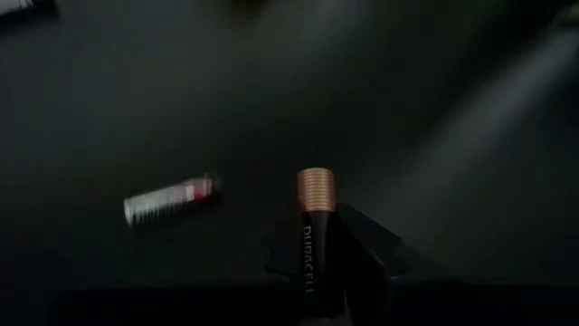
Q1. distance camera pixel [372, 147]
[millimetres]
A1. 180

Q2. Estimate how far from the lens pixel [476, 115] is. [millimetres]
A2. 212

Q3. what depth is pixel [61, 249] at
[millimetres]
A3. 124

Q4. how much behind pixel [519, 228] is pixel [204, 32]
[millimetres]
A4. 40

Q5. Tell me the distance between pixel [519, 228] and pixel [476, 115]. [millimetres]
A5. 85

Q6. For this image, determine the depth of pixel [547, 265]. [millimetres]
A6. 159

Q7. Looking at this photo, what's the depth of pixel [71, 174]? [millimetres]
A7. 141

